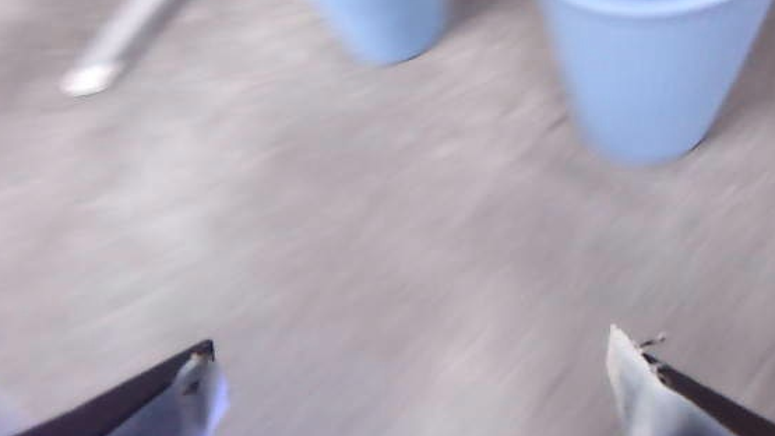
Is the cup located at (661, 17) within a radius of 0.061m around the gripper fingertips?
No
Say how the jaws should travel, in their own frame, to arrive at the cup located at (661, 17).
Right by 0.070m, up by 0.066m and forward by 0.077m
